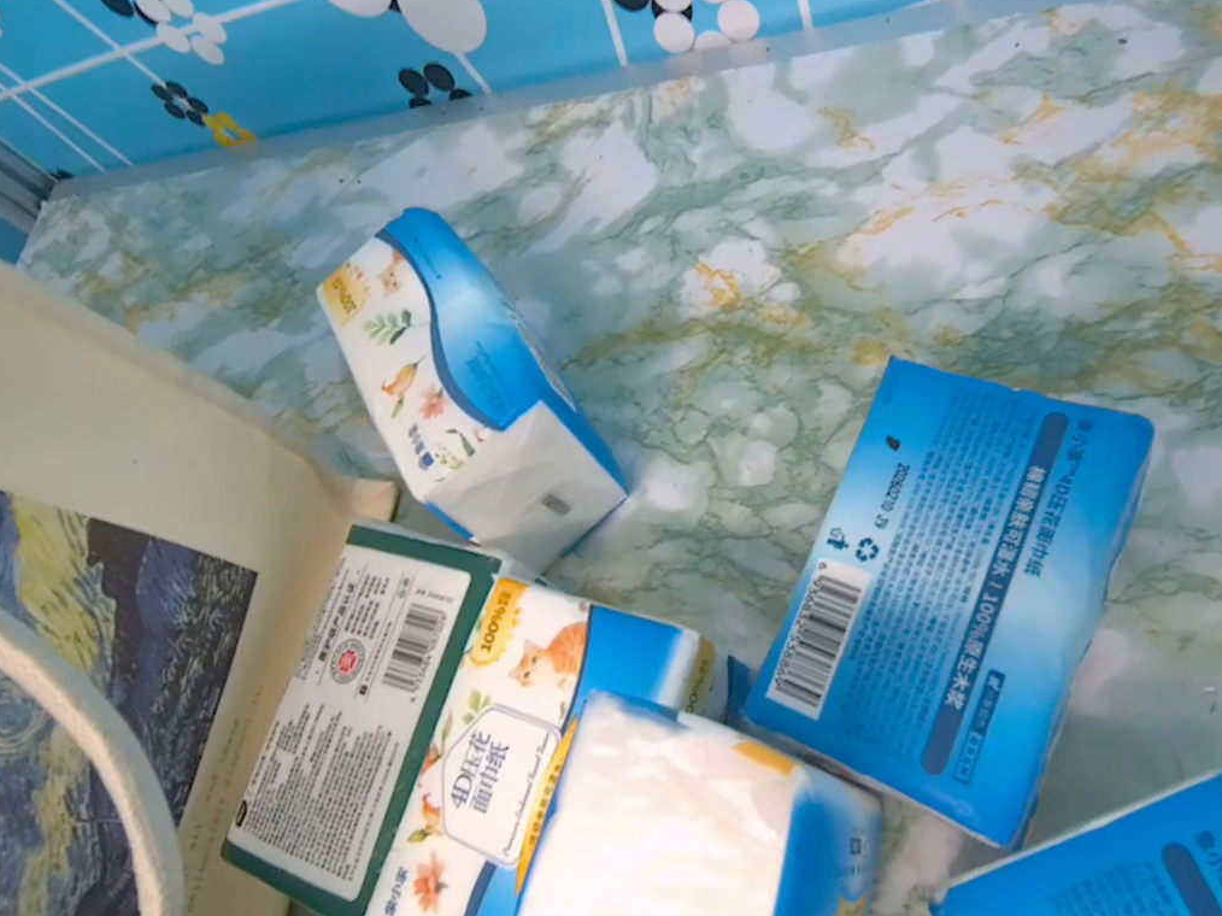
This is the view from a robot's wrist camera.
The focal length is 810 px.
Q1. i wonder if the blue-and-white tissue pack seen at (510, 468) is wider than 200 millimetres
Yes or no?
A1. No.

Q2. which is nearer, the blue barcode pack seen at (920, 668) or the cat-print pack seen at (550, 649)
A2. The blue barcode pack.

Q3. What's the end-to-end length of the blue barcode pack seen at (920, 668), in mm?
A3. 126 millimetres.

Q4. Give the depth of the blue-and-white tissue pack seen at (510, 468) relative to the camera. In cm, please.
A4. 32.2 centimetres.

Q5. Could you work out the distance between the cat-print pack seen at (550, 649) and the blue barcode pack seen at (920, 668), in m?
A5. 0.127 metres.

